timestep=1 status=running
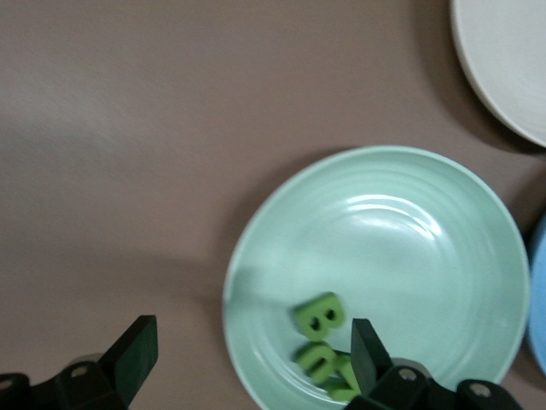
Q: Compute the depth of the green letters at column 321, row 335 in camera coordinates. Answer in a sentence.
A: I'd say 8.5 inches.
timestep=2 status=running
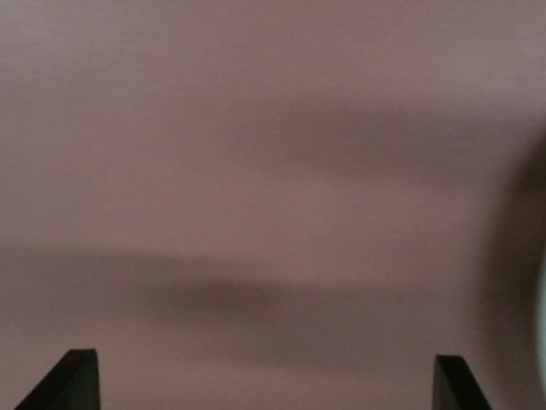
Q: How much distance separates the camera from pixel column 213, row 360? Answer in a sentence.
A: It's 9.4 inches away.
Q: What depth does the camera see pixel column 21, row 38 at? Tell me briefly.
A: About 8.2 inches.
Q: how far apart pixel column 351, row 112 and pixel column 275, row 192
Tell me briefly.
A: About 1.7 inches apart.
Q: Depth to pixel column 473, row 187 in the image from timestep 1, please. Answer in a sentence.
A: That's 8.0 inches.
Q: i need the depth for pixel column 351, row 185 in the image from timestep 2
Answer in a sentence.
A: I'd estimate 8.9 inches.
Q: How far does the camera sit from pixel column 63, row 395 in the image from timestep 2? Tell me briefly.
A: 5.3 inches.
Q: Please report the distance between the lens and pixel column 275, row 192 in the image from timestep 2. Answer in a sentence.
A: I'd say 8.8 inches.
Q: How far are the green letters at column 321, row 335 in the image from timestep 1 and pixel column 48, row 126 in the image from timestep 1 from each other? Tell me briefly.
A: Somewhere around 8.4 inches.
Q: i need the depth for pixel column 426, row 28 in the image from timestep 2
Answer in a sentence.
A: It's about 8.4 inches away.
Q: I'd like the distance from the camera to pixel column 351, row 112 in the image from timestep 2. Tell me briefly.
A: Around 8.6 inches.
